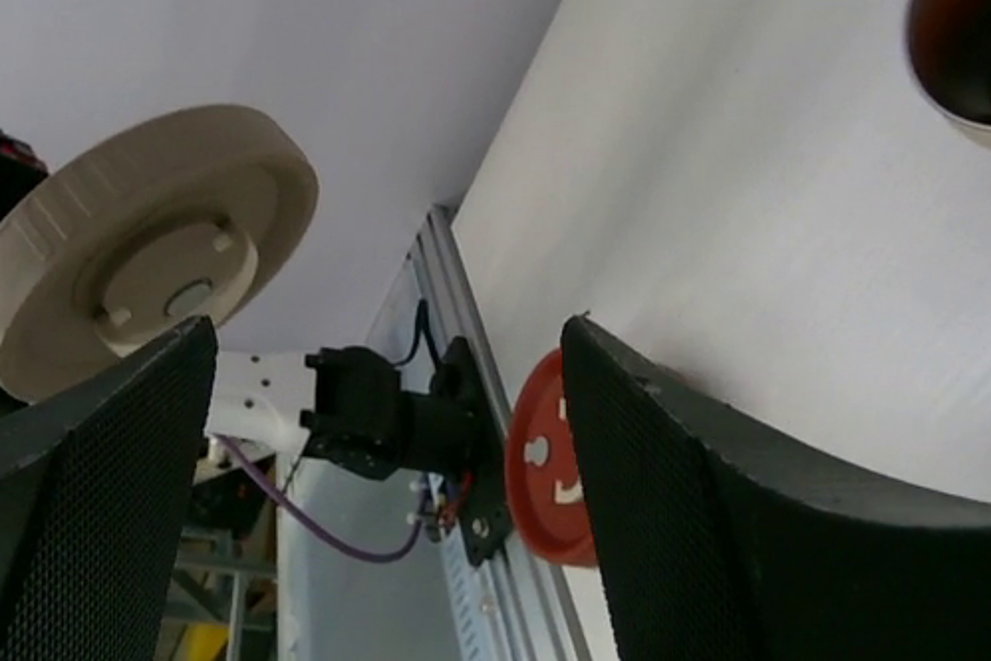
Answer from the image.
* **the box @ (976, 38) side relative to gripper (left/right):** right
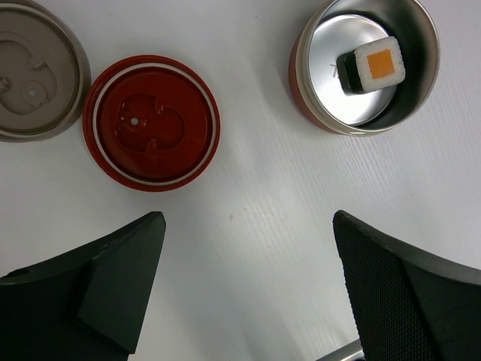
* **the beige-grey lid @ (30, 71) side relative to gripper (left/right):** left
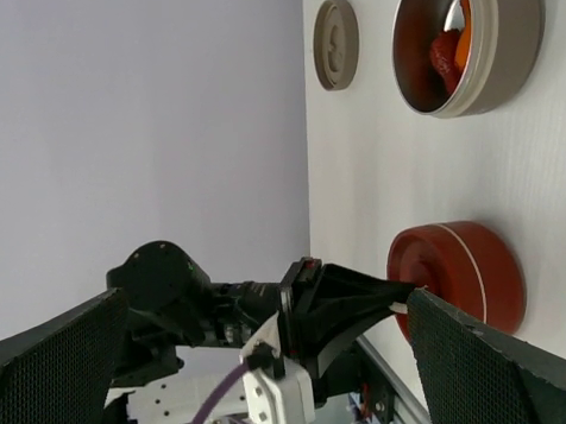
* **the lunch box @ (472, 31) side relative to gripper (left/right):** right
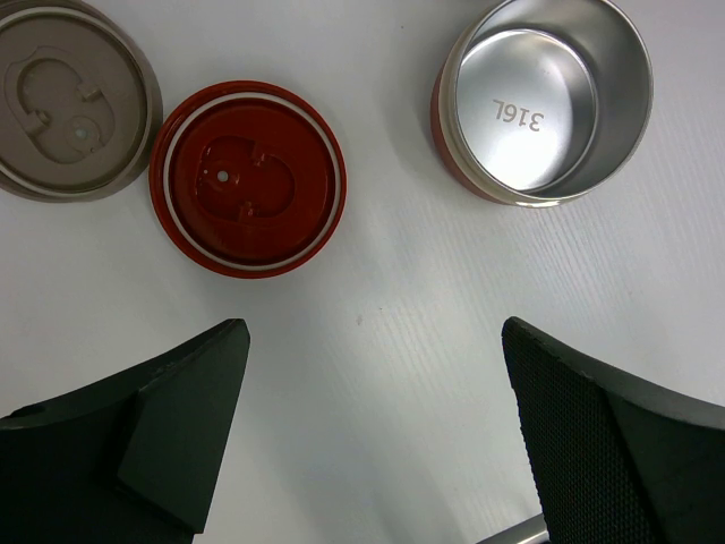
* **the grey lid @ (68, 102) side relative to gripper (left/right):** left
